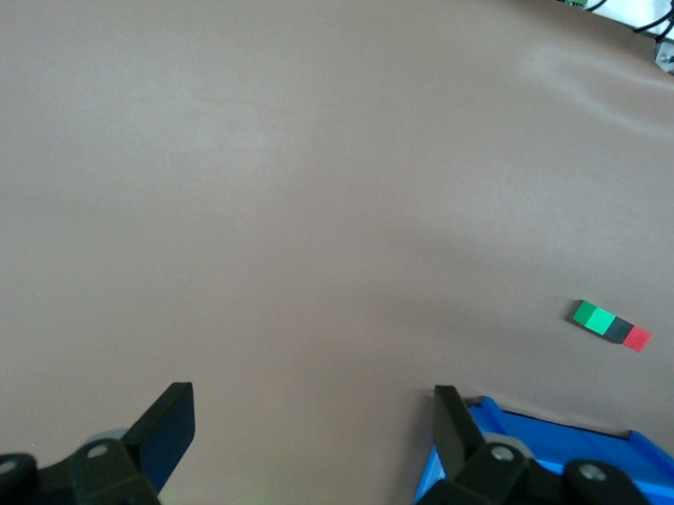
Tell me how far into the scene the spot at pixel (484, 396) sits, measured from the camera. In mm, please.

About 652 mm.

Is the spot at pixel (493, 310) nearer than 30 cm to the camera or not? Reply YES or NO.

NO.

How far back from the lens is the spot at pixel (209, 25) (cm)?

About 55.2 cm.

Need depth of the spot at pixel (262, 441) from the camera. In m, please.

About 0.653 m.

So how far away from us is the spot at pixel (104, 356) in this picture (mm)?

About 623 mm.

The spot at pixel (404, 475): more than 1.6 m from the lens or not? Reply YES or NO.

NO.

